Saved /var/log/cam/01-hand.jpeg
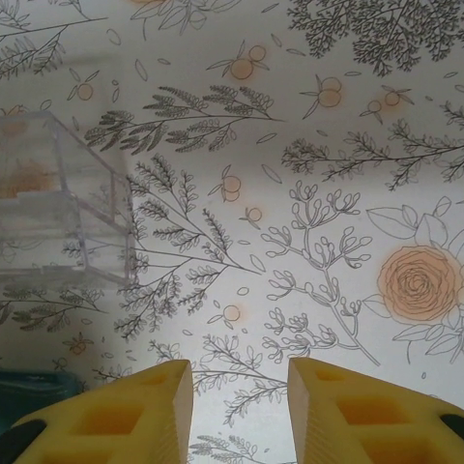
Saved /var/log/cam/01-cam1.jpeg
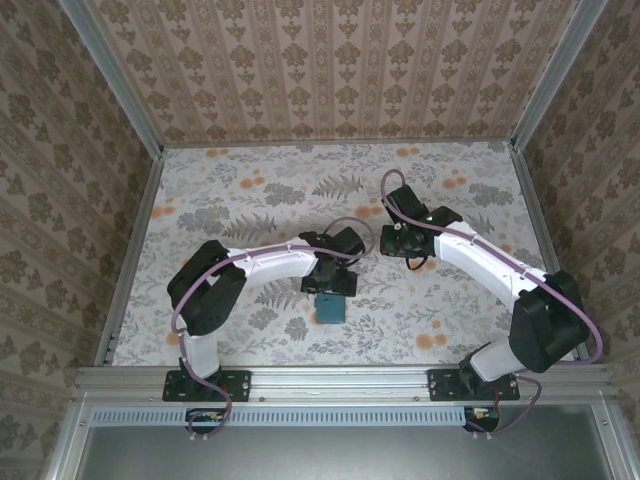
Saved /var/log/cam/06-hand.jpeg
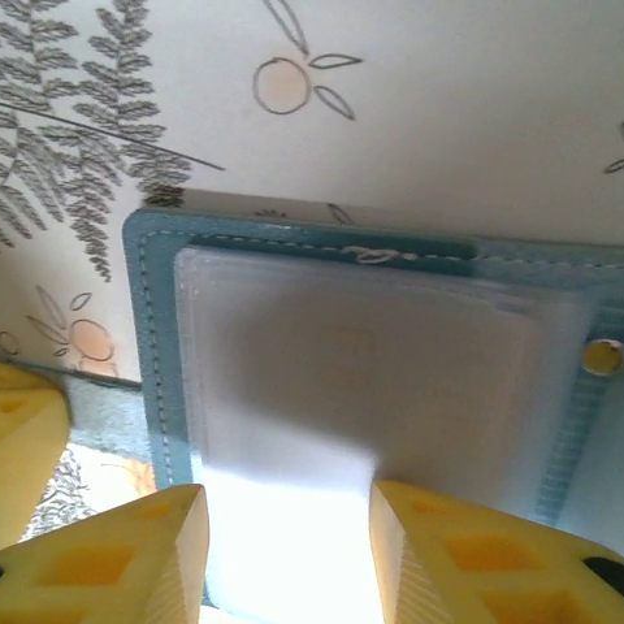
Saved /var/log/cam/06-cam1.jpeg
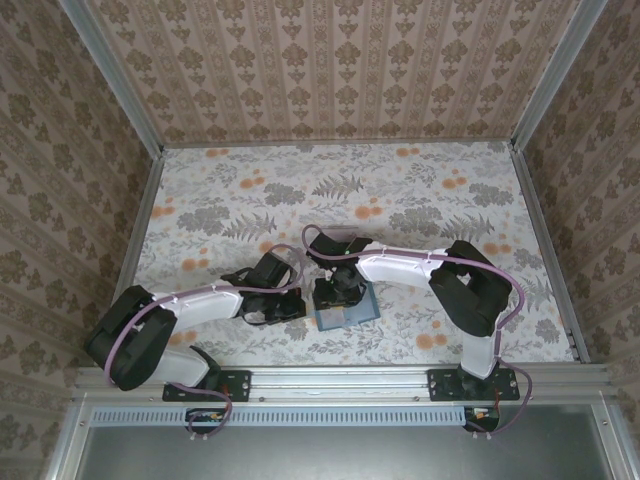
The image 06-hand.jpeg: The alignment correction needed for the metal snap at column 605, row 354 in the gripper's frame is 0.047 m right and 0.034 m up.
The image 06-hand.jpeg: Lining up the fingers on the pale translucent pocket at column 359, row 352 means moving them 0.012 m right and 0.029 m up.
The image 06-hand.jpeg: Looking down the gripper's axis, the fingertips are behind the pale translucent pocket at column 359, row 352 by 0.005 m.
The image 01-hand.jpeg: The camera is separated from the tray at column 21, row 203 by 0.222 m.
